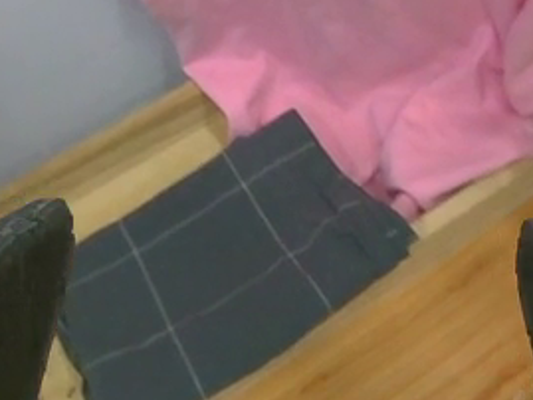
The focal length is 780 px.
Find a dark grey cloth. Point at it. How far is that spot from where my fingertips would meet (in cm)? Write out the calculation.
Where the fingertips would meet: pixel (287, 226), depth ≈ 14.9 cm
Dark grey cloth: pixel (211, 280), depth ≈ 55.9 cm
Forward = object depth - fingertip depth = 55.9 - 14.9 = 41.0 cm
Right of the fingertips ≈ -5.7 cm
Down from the fingertips ≈ 9.0 cm
Total distance = √(forward² + right² + down²) = √(41.0² + (-5.7)² + 9.0²) = 42.4 cm
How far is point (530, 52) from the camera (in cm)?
52.1
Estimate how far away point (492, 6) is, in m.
0.550
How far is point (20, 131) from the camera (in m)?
0.644
